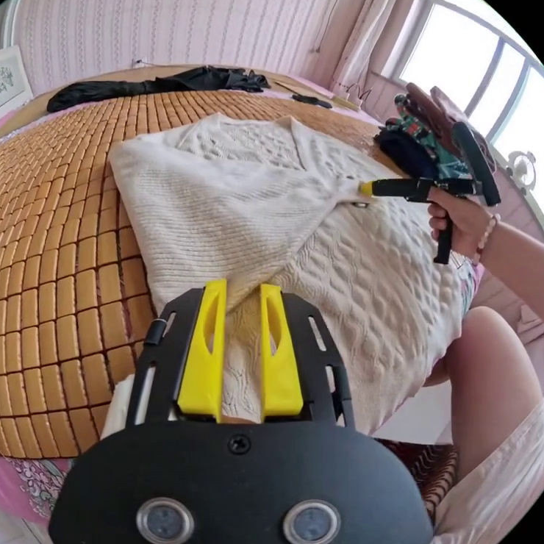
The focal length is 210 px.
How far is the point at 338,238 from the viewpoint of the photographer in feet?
0.99

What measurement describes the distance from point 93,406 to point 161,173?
307 mm

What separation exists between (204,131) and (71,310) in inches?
17.76

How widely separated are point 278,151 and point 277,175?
0.17 meters

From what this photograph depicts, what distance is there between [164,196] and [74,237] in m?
0.14

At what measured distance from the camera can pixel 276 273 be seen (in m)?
0.23

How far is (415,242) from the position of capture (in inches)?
15.36

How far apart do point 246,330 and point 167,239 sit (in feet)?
0.44

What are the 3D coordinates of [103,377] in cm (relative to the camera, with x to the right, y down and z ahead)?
(-16.0, 10.2, 14.0)

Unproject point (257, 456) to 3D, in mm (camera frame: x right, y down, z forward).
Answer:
(-2, 48, 41)

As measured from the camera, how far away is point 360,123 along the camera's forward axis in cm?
104.9

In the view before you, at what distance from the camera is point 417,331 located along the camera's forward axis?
10.83 inches

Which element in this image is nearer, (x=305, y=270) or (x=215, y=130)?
(x=305, y=270)

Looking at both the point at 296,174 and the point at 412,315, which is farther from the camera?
the point at 296,174

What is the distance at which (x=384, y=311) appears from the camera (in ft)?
0.87

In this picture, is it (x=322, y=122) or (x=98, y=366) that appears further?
(x=322, y=122)

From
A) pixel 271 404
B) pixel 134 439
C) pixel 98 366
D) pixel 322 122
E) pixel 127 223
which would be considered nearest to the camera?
pixel 134 439

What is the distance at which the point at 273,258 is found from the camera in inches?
9.24

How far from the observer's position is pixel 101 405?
12.7 centimetres

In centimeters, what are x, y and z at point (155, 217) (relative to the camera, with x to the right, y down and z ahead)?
(-14.0, -6.8, 22.2)

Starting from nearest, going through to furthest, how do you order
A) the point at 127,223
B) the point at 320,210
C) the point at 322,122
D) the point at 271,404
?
1. the point at 271,404
2. the point at 127,223
3. the point at 320,210
4. the point at 322,122

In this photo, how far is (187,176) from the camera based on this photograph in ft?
0.87

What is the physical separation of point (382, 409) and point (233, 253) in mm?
275
